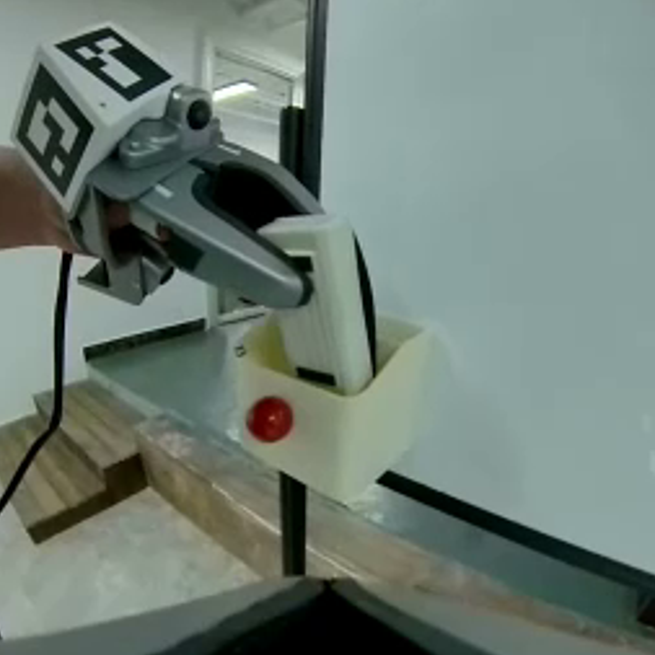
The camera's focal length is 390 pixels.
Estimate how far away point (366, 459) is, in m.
0.254
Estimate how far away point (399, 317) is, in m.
0.300
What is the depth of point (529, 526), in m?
0.280
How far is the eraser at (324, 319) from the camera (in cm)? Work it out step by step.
Physical span ≈ 9.7 cm
Endpoints: (310, 217), (334, 387)
Span in pixels = √((334 - 310)² + (387 - 217)²) = 172 px
Distance = focal length · physical span / span in pixels = 390 · 9.7 / 172 = 22.0 cm
